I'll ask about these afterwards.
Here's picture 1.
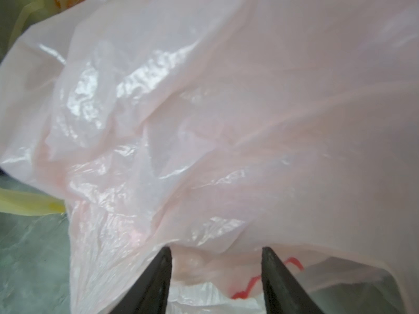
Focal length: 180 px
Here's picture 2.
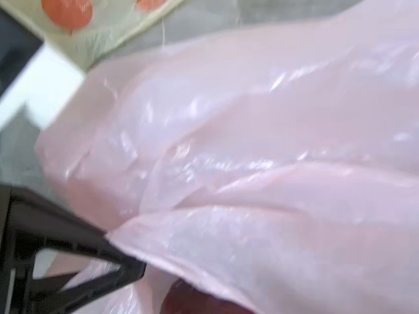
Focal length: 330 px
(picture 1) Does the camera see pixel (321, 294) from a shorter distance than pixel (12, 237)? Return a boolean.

True

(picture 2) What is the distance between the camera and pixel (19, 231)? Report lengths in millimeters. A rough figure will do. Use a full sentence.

The distance from the camera to pixel (19, 231) is 155 millimetres.

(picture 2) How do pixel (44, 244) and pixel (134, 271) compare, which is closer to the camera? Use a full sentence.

Measured from the camera, the closer of pixel (44, 244) and pixel (134, 271) is pixel (44, 244).

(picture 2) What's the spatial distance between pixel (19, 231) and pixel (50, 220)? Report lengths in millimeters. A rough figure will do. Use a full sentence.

Taking depth into account, pixel (19, 231) and pixel (50, 220) are 18 millimetres apart.

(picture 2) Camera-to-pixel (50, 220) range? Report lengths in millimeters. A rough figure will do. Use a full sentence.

In camera coordinates, pixel (50, 220) has a depth of 172 millimetres.

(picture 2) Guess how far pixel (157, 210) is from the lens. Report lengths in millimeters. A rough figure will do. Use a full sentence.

In camera coordinates, pixel (157, 210) has a depth of 190 millimetres.

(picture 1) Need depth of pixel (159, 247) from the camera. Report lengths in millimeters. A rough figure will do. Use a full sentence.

The picture puts pixel (159, 247) at a depth of 146 millimetres.

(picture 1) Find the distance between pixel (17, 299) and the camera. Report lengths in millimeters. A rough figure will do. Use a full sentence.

Seen from the camera, pixel (17, 299) lies at a depth of 208 millimetres.

